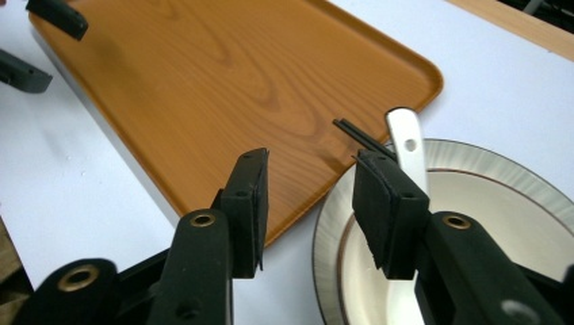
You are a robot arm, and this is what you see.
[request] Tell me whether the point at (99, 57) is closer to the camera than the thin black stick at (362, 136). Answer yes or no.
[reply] No
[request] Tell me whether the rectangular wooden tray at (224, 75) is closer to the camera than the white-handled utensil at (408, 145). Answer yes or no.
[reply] No
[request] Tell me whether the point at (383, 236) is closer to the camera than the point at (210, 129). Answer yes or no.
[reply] Yes
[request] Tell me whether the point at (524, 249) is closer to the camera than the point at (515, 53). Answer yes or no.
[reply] Yes
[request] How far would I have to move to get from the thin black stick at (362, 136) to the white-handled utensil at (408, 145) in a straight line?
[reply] About 65 mm, straight-line.
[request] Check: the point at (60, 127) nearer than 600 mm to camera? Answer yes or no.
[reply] Yes
